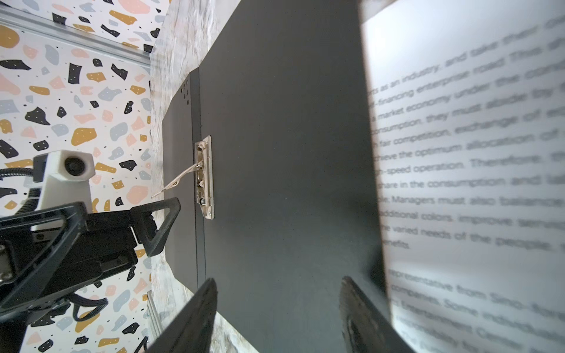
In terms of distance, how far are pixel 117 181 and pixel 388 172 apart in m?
0.765

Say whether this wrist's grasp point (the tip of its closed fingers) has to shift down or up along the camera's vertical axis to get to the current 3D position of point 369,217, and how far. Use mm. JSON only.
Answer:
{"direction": "up", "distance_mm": 30}

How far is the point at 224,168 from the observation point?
0.725 ft

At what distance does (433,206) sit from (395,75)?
58mm

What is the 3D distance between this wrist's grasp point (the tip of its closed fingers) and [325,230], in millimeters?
44

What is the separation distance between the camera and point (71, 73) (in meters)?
0.549

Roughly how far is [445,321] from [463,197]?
0.047 meters

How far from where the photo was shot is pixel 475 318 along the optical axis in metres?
0.072

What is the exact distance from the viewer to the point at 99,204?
1.944ft

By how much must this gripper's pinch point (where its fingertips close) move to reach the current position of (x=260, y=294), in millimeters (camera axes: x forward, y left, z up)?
(76, 15, -47)

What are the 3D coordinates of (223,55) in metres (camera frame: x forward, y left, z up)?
(0.224, 0.062, 0.126)

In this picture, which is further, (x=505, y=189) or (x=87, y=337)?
(x=87, y=337)

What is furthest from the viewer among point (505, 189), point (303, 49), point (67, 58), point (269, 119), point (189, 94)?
point (67, 58)

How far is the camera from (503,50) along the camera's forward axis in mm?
67

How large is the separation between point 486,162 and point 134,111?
809mm

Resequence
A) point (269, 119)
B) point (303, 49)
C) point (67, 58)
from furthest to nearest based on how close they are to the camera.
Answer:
point (67, 58), point (269, 119), point (303, 49)

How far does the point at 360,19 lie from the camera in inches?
4.12

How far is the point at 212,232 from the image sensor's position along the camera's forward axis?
24.9 centimetres

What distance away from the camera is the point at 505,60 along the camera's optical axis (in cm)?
6.7

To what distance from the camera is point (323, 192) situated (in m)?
0.122

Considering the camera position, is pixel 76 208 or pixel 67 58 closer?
pixel 76 208

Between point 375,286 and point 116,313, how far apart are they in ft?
2.766

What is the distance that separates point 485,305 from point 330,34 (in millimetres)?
137

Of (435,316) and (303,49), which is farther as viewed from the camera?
(303,49)

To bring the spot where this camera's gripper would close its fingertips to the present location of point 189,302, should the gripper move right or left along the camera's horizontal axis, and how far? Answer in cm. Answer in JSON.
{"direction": "left", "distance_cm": 3.3}

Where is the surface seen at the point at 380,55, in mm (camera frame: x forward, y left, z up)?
(97, -50, 55)

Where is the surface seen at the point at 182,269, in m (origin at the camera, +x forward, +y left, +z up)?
(0.351, 0.171, -0.158)
